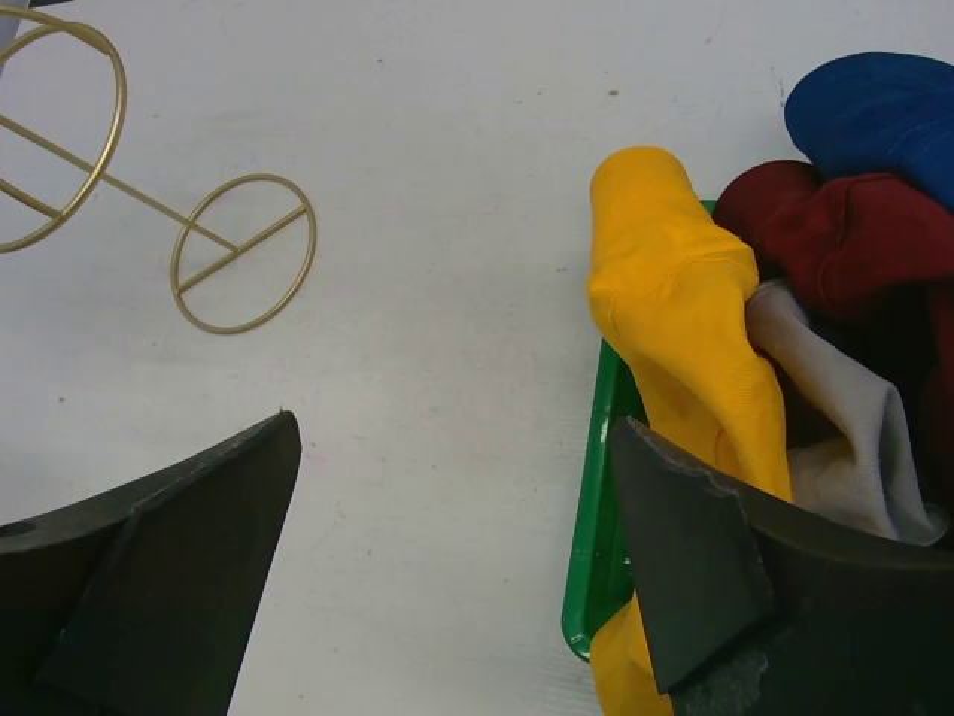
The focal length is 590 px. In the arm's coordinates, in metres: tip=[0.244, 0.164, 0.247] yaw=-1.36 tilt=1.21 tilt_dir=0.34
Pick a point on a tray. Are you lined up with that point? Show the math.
Tray: pixel (591, 582)
Where the gripper would land, going straight down: (589, 500)
Gap right in the picture ~ 0.008 m
Gap up in the picture ~ -0.045 m
Picture right, in the arm's axes = (cos(yaw), sin(yaw)) = (cos(-1.36), sin(-1.36)) = (0.209, -0.978)
Picture up, in the arm's axes = (-sin(yaw), cos(yaw)) = (0.978, 0.209)
Move = gap right * picture right + gap up * picture up = 0.008 * (0.209, -0.978) + (-0.045) * (0.978, 0.209) = (-0.042, -0.017) m
Goal = tip + move = (0.244, 0.164) + (-0.042, -0.017) = (0.202, 0.147) m
Length of the move = sqrt((-0.042)**2 + (-0.017)**2) = 0.045 m
Lined up (within 0.02 m)? 0.045 >= 0.02, so no
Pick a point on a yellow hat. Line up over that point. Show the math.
Yellow hat: pixel (671, 284)
Where the gripper would land, going straight down: (589, 500)
Gap right in the picture ~ 0.056 m
Gap up in the picture ~ 0.058 m
Picture right, in the arm's axes = (cos(yaw), sin(yaw)) = (cos(-1.36), sin(-1.36)) = (0.209, -0.978)
Picture up, in the arm's axes = (-sin(yaw), cos(yaw)) = (0.978, 0.209)
Move = gap right * picture right + gap up * picture up = 0.056 * (0.209, -0.978) + 0.058 * (0.978, 0.209) = (0.068, -0.043) m
Goal = tip + move = (0.244, 0.164) + (0.068, -0.043) = (0.312, 0.121) m
Length of the move = sqrt(0.068**2 + (-0.043)**2) = 0.080 m
Lined up before the move (within 0.02 m)? 0.080 >= 0.02, so no
